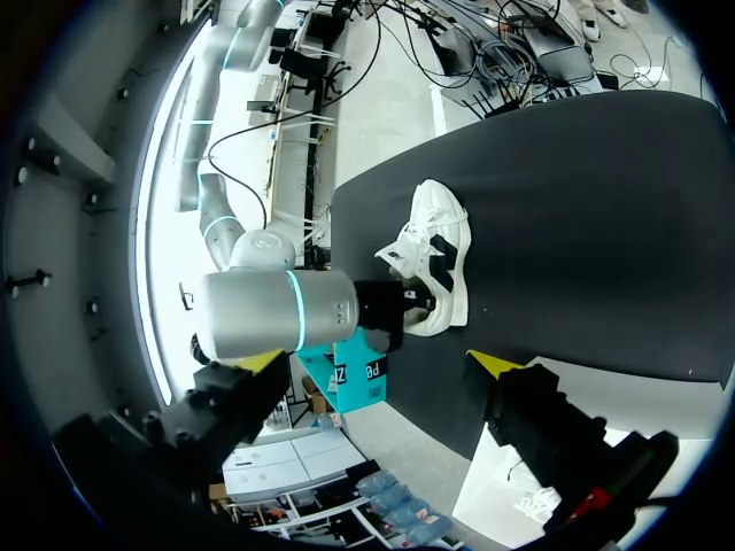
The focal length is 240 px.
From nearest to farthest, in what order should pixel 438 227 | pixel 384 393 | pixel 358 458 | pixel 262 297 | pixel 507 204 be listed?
pixel 262 297 → pixel 507 204 → pixel 438 227 → pixel 384 393 → pixel 358 458

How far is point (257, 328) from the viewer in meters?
0.217

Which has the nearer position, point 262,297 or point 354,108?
point 262,297

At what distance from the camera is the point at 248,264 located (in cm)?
27.1

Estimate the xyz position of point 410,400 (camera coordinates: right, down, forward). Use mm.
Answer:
(99, 343, 566)

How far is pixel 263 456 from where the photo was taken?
87.64 inches

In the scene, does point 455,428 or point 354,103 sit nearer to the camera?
point 455,428

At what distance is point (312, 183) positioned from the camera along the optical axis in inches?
133.25

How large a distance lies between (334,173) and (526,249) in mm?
2777

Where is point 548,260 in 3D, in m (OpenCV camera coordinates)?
(0.256, -0.015, 0.286)

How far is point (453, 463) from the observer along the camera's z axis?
1321 mm

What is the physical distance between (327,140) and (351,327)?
3289mm

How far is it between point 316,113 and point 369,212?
3436 millimetres

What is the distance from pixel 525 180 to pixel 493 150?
85mm

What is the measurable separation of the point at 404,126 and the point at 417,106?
0.207 metres

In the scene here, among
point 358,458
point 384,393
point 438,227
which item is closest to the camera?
point 438,227

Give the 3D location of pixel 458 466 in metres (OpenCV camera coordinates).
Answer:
(0.637, 1.464, 1.267)

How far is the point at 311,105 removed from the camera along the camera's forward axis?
304.4 cm

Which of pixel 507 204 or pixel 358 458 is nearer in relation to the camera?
pixel 507 204

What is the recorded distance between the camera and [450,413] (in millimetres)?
448

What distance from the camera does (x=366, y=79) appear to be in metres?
2.069

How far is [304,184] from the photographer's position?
331.5 cm

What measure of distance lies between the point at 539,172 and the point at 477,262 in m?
0.192
